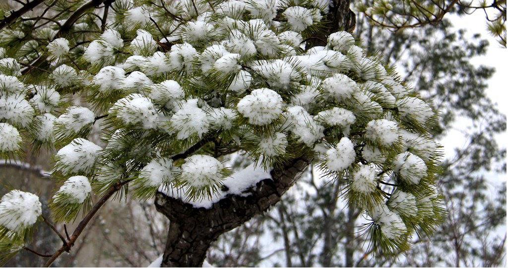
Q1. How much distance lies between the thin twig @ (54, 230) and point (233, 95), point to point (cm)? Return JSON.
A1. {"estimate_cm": 54}

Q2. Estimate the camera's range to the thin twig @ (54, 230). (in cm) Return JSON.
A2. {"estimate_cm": 134}

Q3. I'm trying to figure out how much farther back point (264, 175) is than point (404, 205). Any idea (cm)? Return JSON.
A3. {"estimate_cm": 70}

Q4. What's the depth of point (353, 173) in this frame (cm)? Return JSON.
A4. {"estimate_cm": 122}

